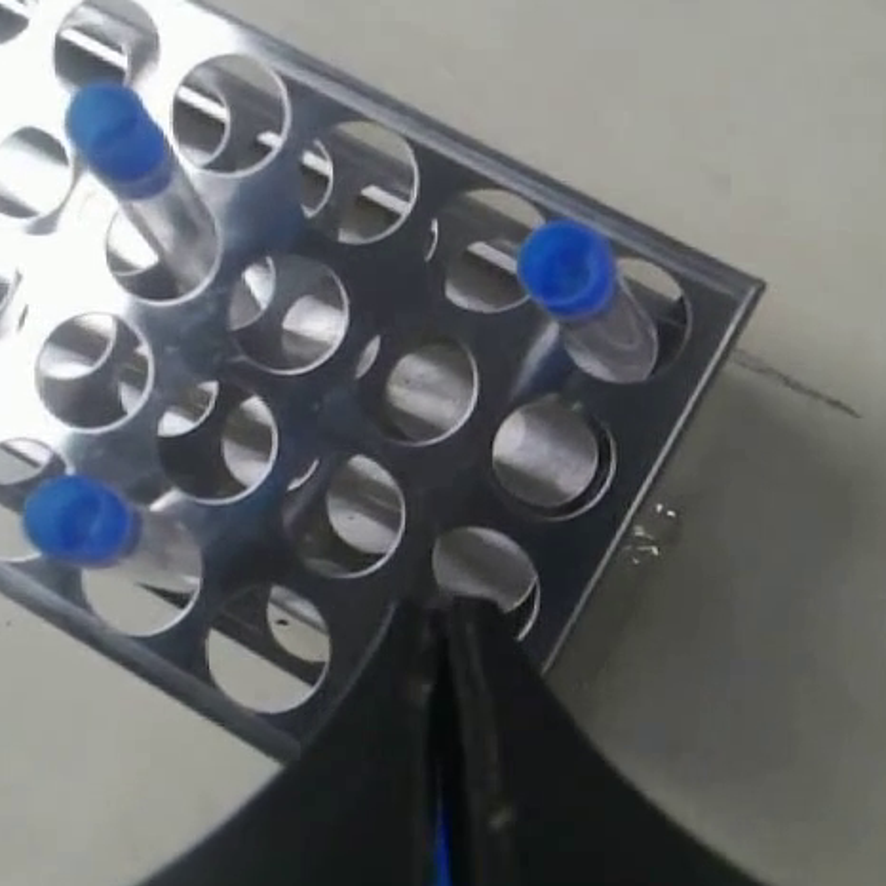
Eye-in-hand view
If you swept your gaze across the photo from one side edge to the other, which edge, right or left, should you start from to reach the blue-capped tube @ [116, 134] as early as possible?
left

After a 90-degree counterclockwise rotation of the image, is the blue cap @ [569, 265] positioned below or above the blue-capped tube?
above

